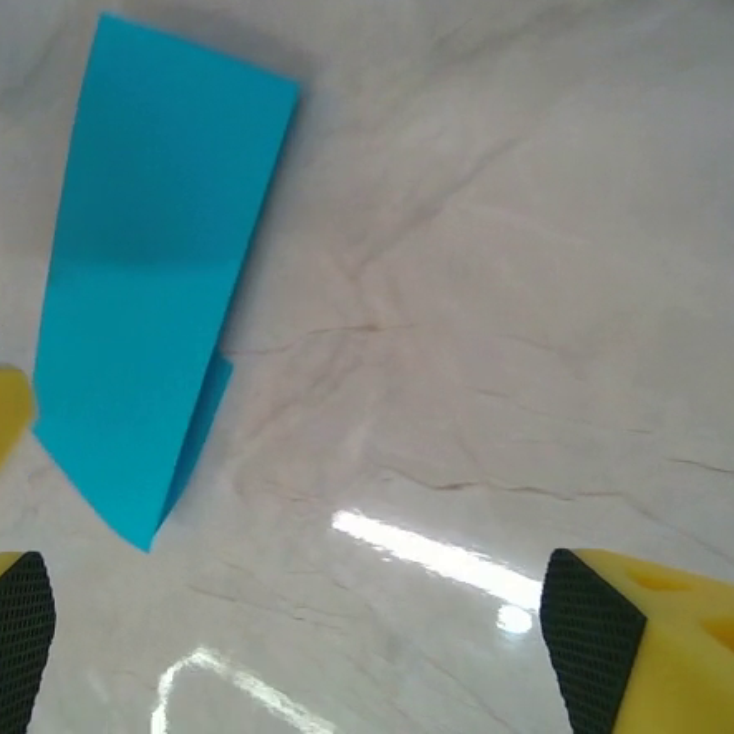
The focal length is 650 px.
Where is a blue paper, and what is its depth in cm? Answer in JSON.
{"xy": [181, 121], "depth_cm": 23.7}
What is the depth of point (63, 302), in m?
0.291
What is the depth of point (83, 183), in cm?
27.6
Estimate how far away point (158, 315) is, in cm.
25.1
